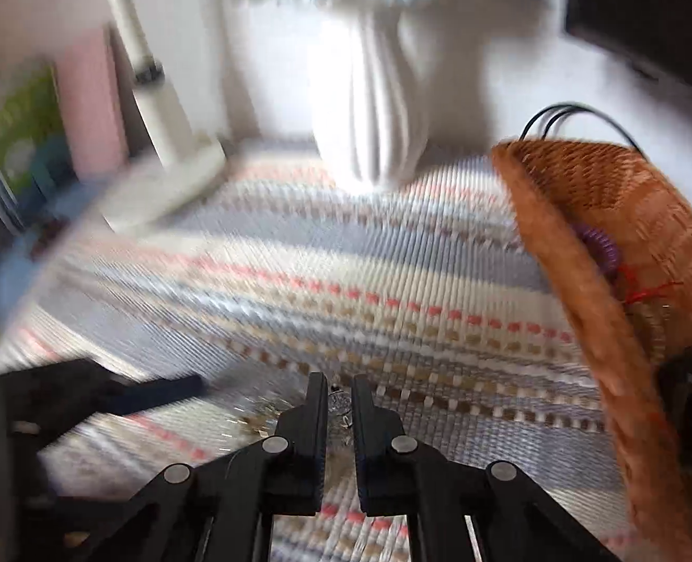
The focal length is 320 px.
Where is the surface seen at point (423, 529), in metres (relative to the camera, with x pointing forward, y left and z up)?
(0.047, -0.015, -0.048)

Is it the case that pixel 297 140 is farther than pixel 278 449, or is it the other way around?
pixel 297 140

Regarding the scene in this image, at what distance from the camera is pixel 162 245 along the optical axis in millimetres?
256

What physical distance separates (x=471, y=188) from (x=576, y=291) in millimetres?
153

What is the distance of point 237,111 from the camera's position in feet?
1.139

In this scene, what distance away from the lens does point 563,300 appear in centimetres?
16.6

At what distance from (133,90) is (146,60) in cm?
3.8

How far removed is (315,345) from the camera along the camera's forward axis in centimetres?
18.2

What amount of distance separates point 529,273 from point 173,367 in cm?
24.7

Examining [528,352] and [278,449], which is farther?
[528,352]

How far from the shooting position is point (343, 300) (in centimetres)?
20.0

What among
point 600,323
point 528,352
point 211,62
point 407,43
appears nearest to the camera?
point 600,323

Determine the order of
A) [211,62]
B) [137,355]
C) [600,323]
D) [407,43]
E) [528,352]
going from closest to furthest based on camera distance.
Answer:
[600,323], [528,352], [137,355], [407,43], [211,62]

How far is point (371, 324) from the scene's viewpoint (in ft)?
0.617

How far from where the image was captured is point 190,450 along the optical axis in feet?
0.475

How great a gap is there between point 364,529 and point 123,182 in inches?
17.46

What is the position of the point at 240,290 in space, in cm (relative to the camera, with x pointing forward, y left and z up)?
(21.4, 7.3, -0.6)

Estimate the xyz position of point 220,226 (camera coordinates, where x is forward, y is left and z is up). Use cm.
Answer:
(26.1, 10.8, 4.8)

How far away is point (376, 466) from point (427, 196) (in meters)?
0.230

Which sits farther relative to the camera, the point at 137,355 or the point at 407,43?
the point at 407,43

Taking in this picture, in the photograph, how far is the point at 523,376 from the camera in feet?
0.507

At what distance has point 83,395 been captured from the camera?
10.7cm

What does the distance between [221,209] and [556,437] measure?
1.014ft
